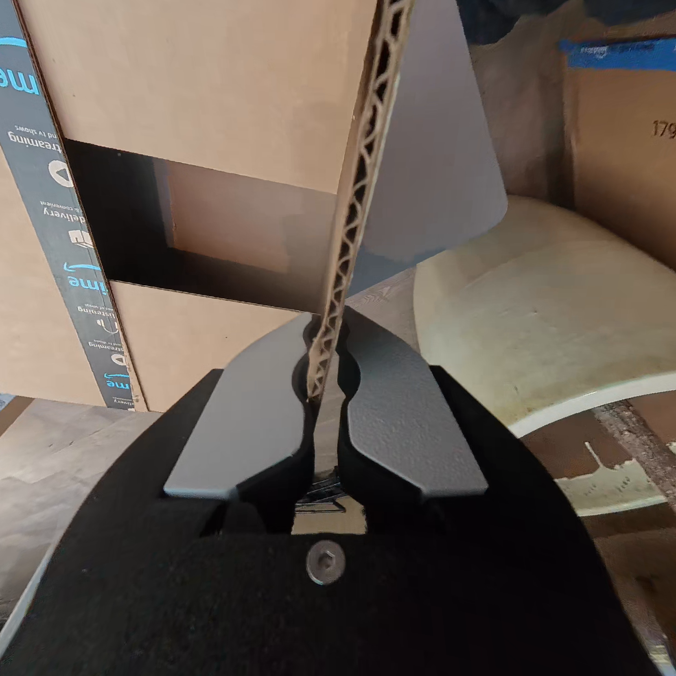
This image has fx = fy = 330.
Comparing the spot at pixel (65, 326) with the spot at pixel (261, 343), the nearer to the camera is the spot at pixel (261, 343).
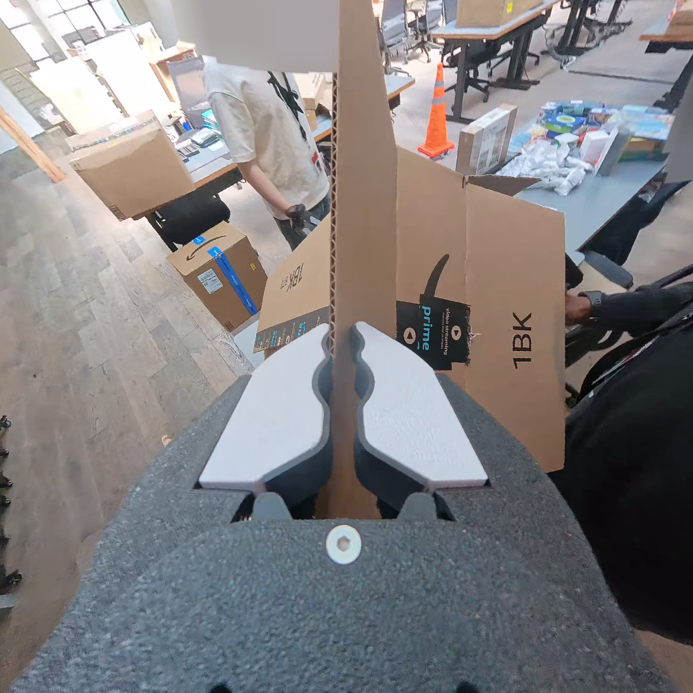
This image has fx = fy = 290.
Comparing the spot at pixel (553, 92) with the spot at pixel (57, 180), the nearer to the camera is the spot at pixel (553, 92).
